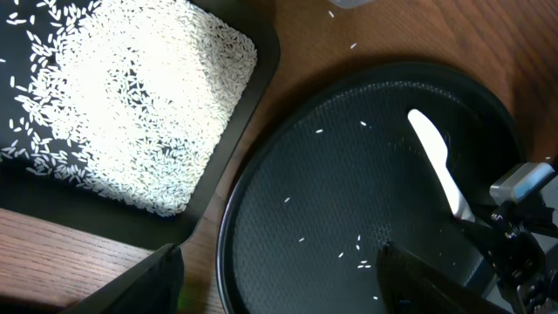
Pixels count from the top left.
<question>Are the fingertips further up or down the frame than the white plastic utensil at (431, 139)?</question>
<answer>The fingertips are further down in the frame.</answer>
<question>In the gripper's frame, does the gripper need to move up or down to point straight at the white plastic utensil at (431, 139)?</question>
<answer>You'd move down.</answer>
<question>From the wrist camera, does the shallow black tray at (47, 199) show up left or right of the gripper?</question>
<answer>Confirmed: left.</answer>
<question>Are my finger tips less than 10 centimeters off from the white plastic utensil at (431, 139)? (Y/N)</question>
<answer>N</answer>
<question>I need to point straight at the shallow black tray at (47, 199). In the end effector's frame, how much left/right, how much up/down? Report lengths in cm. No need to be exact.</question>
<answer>It's 17 centimeters left and 4 centimeters down.</answer>
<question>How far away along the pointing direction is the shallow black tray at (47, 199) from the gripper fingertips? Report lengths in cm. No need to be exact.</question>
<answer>10 centimeters in the pointing direction.</answer>
